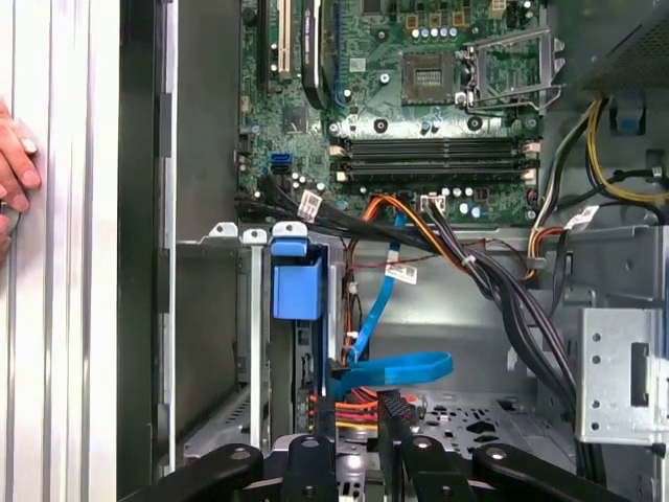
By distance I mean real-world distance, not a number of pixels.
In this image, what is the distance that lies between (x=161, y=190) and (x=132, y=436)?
121 millimetres

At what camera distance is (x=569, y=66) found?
29.2 centimetres

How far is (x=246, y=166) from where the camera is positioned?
0.350 metres

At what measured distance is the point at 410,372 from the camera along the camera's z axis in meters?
0.180

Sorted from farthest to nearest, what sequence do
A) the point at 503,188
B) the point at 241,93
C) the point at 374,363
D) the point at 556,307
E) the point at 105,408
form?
the point at 105,408 → the point at 241,93 → the point at 503,188 → the point at 556,307 → the point at 374,363

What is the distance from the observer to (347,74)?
34.7 centimetres

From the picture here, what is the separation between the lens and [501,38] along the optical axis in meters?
0.326

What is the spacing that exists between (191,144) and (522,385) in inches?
12.50

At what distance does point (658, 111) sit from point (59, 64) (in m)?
0.535

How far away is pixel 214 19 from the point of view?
0.984 ft

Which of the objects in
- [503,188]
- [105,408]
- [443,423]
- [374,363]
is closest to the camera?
[374,363]

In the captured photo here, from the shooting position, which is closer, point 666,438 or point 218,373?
point 666,438

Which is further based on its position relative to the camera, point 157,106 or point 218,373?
point 218,373

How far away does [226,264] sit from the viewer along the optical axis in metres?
0.342

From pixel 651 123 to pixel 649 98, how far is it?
0.020m

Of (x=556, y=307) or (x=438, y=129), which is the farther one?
(x=438, y=129)

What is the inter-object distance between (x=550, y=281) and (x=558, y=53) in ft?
0.552

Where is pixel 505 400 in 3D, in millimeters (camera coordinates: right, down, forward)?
(145, 120, 344)

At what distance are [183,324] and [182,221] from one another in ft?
0.220

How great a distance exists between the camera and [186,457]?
0.217 metres

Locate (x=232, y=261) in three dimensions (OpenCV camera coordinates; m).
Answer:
(-0.086, 0.004, 0.356)

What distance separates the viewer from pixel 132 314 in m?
0.200

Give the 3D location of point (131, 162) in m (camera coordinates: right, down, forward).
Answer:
(-0.098, -0.046, 0.200)
